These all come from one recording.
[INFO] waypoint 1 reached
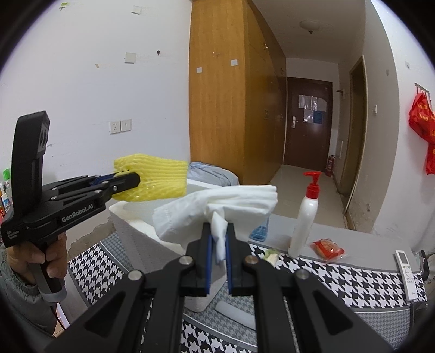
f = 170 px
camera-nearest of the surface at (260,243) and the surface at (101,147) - The surface at (260,243).
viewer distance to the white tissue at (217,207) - 112 millimetres.
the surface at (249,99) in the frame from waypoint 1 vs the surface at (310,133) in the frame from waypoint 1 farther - The surface at (310,133) in the frame from waypoint 1.
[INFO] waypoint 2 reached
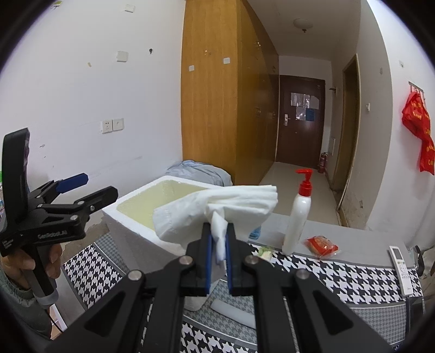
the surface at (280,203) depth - 2018 millimetres.
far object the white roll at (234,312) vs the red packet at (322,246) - The red packet.
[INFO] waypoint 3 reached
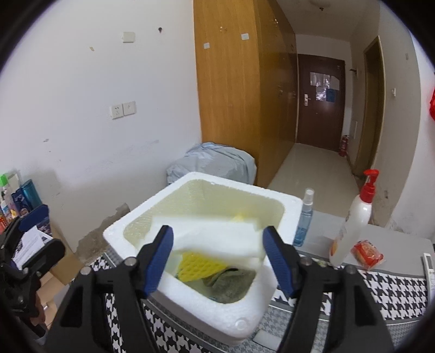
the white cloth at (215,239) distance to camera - 193 millimetres.
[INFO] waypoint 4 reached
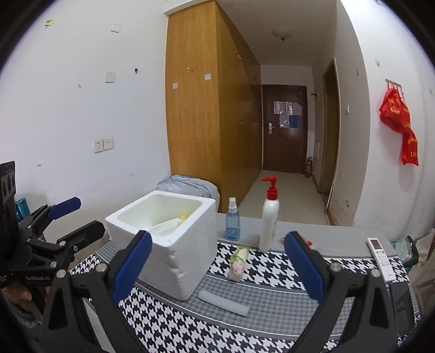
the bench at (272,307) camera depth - 246 millimetres.
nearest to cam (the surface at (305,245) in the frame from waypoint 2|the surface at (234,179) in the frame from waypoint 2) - The surface at (305,245) in the frame from waypoint 2.
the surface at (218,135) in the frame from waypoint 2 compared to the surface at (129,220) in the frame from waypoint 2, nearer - The surface at (129,220) in the frame from waypoint 2.
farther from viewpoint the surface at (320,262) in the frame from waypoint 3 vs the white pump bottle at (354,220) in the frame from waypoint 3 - The surface at (320,262) in the frame from waypoint 3.
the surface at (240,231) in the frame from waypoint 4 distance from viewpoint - 509 millimetres.
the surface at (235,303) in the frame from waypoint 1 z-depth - 240 millimetres.
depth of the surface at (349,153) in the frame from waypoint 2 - 1949 millimetres.
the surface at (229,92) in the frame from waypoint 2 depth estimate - 1235 millimetres.
